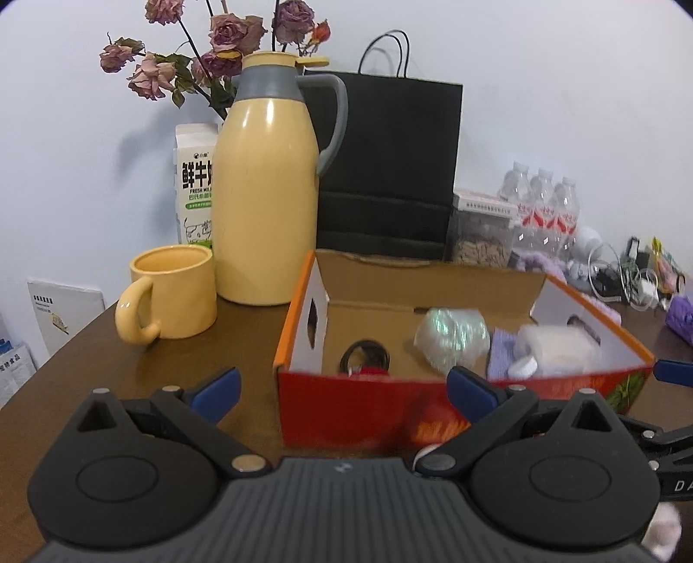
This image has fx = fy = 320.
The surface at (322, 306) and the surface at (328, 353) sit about 0.060 m from each other.
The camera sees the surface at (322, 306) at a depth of 0.355 m.
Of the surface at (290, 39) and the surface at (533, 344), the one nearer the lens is the surface at (533, 344).
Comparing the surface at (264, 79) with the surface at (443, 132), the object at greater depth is the surface at (443, 132).
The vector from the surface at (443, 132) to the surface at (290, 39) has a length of 0.266 m.
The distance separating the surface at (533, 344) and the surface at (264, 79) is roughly 0.411 m.
